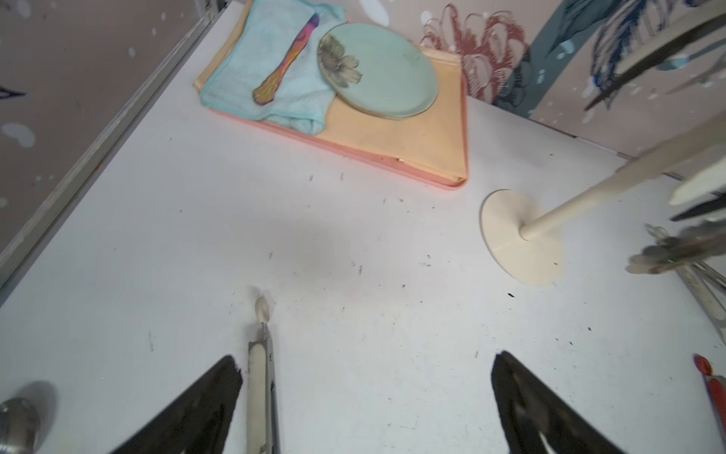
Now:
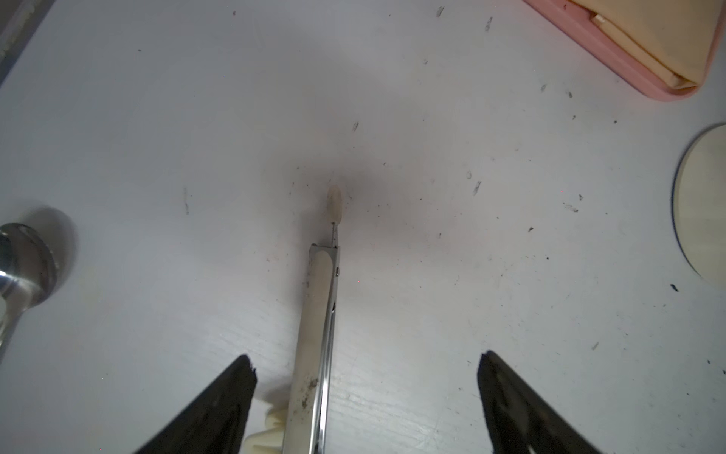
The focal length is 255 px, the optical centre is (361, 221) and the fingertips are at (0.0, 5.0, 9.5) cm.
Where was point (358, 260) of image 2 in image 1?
[287, 345]
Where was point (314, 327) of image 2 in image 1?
[257, 404]
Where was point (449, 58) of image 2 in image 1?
[322, 200]
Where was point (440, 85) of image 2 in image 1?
[321, 216]
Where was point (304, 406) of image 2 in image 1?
out of view
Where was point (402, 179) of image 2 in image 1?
[308, 279]
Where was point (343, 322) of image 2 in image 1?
[284, 398]
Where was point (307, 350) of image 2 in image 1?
[255, 423]
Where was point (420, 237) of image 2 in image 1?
[329, 315]
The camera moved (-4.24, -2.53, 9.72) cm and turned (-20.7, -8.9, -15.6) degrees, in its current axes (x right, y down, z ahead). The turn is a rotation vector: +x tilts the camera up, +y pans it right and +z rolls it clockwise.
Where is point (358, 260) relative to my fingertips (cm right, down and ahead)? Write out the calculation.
In image 1: (287, 345)
Lens distortion: small
Without the rotation = (287, 345) rotated by (20.7, 8.9, 15.6) degrees = (318, 227)
Disparity in x = 318 - 358 = -40 px
Pixels from centre = 318 - 361 = -43 px
Depth = (focal length * move right - pixels from centre * move ahead) / disparity = (255 * (-4.24) - (-43) * 9.72) / (-40) = (-1081.2 - (-417.96)) / (-40) = -663.24 / (-40) = 16.6 cm
Right of the camera = (x - centre x) * depth / focal length = (358 - 361) * 16.6 / 255 = -0.2 cm
Down from the camera = (y - centre y) * depth / focal length = (260 - 221) * 16.6 / 255 = 2.5 cm
Offset = (right, down, depth) - fingertips = (-0.2, 2.5, 16.6) - (0.0, 5.0, 9.5) = (-0.2, -2.5, 7.1) cm
Between the fingers? no
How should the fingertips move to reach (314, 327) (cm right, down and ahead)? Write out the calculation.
In image 1: (257, 404)
Lens distortion: small, but non-square pixels can throw off triangulation
Estimated depth: about 14.4 cm
Right of the camera: about -2.7 cm
Down from the camera: about 5.6 cm
Offset = (right, down, depth) - fingertips = (-2.7, 5.6, 14.4) - (0.0, 5.0, 9.5) = (-2.7, 0.6, 4.9) cm
Between the fingers? no
